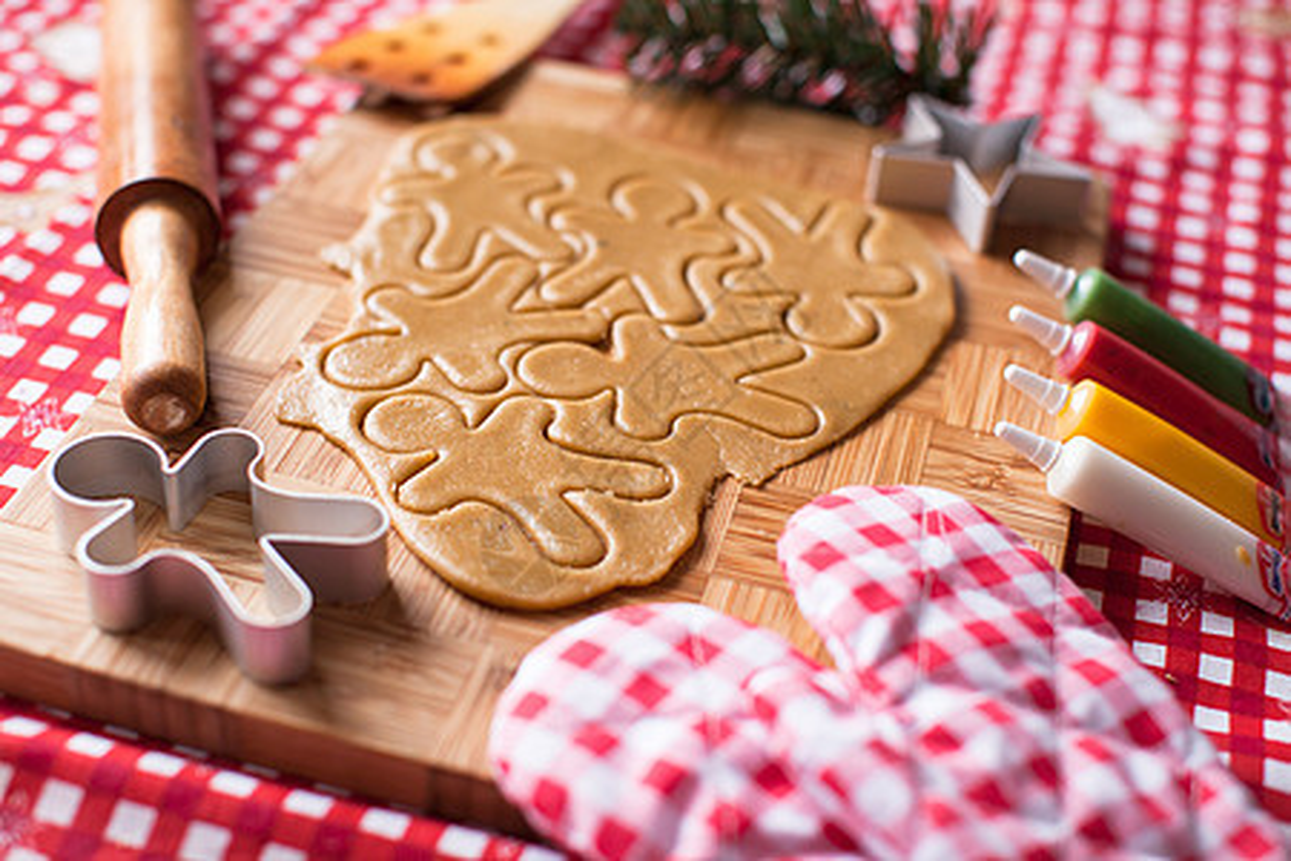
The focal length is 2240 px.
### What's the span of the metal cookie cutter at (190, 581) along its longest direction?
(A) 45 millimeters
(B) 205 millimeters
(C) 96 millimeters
(C) 96 millimeters

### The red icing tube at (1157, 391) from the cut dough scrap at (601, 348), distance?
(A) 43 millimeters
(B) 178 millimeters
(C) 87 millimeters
(B) 178 millimeters

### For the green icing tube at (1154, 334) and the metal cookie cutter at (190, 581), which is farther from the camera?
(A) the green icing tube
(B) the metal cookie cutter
(A) the green icing tube

